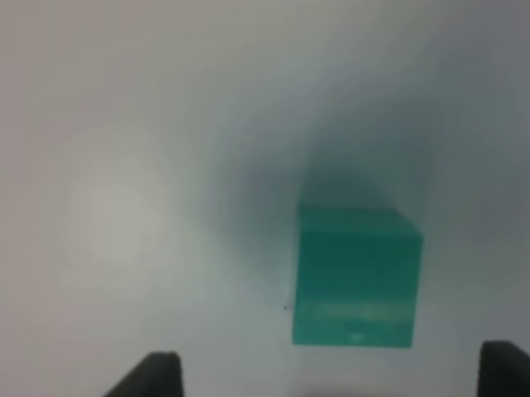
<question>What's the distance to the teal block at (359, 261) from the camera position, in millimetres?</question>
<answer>191 mm</answer>
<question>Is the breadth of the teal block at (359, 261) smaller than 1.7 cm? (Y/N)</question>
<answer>N</answer>
